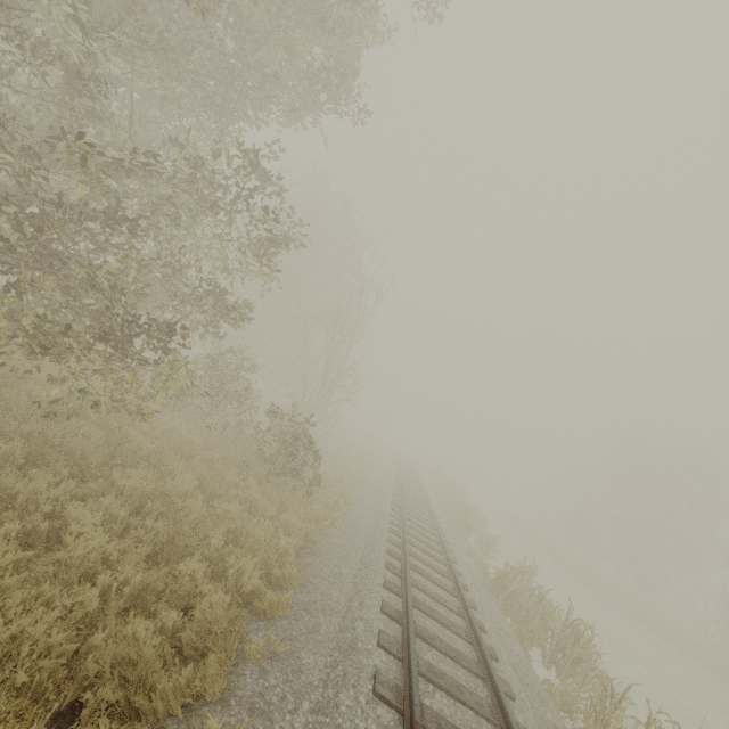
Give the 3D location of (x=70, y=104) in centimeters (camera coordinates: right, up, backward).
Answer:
(-569, 503, -704)

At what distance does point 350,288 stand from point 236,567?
2675cm

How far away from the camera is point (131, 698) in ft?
11.0

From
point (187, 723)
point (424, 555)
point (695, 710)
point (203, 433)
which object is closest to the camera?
point (187, 723)

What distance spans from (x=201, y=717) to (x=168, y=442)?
24.8ft

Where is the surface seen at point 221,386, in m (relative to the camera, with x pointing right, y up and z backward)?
(-5.15, -0.80, -13.14)

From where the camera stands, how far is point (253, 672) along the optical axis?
13.2ft

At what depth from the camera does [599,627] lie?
19.1 m

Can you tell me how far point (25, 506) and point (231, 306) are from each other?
16.3 feet

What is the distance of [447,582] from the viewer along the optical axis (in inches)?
381

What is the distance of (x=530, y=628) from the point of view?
10375 mm

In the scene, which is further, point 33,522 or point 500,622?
point 500,622

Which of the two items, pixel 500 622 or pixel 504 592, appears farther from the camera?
pixel 504 592

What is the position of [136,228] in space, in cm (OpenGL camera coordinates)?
(-437, 260, -697)

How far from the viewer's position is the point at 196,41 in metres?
8.26

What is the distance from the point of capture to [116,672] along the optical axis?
343 centimetres

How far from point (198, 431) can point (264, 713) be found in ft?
30.8

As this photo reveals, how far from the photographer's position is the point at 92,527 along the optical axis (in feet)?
15.8

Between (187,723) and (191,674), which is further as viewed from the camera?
(191,674)

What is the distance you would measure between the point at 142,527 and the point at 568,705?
373 inches

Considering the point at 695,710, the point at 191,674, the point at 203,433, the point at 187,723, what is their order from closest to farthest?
the point at 187,723 → the point at 191,674 → the point at 203,433 → the point at 695,710
